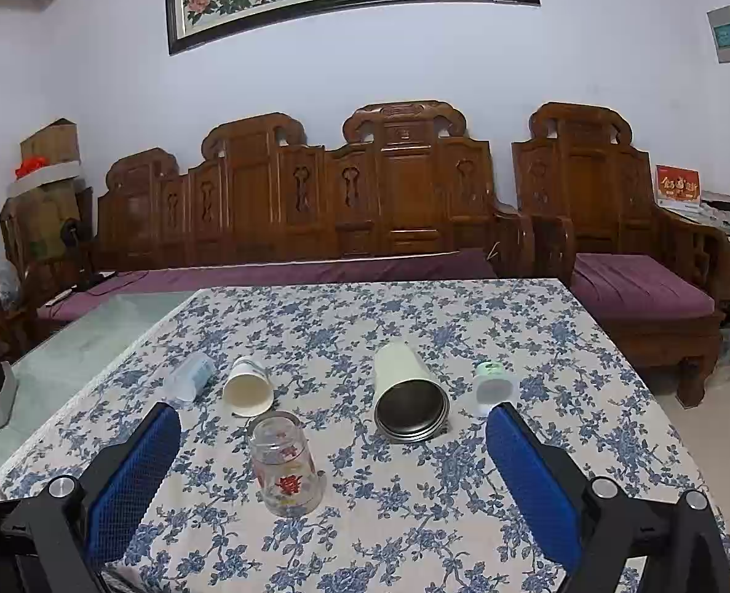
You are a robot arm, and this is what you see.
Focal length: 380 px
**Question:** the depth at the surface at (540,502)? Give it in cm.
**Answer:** 7.7

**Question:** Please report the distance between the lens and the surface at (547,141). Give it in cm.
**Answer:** 140.4

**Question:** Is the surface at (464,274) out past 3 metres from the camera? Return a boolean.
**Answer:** False

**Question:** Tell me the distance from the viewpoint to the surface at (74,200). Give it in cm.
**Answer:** 172.2

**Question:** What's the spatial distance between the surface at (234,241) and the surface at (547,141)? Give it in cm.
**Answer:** 149.4

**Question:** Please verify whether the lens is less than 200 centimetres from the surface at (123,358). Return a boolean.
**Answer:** True

